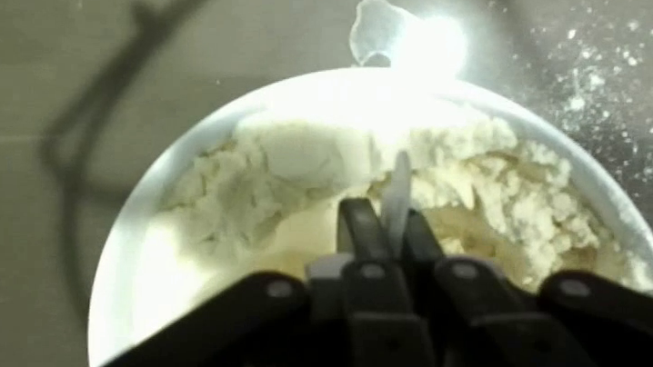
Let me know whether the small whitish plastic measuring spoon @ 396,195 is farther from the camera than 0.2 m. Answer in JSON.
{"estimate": false}
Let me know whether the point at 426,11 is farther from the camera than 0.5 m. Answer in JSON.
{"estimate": false}
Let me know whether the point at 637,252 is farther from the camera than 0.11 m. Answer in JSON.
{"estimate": true}
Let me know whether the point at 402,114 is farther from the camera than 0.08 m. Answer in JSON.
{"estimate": true}
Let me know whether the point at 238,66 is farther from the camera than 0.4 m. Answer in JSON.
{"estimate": false}
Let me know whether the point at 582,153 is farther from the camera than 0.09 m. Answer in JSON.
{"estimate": true}
